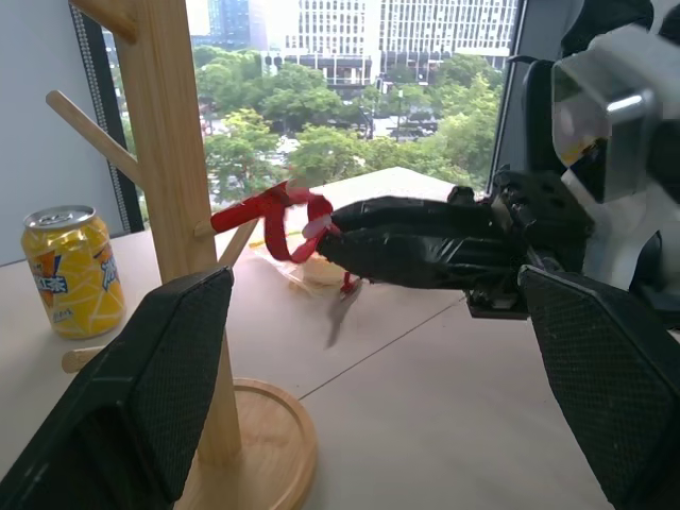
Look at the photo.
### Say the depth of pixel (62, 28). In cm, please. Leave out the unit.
60.1

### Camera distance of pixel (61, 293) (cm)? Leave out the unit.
37.6

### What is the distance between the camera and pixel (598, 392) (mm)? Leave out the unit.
72

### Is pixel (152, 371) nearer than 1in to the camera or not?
Nope.

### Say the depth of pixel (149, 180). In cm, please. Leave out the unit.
17.8

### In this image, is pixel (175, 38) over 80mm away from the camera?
Yep.

